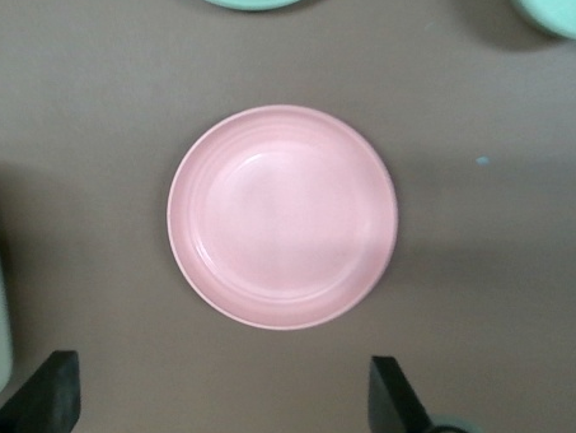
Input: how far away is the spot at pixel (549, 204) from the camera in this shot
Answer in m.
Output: Roughly 0.450 m.
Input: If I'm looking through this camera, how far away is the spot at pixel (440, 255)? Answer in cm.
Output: Around 46.0 cm.
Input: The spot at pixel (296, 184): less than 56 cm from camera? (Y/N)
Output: Y
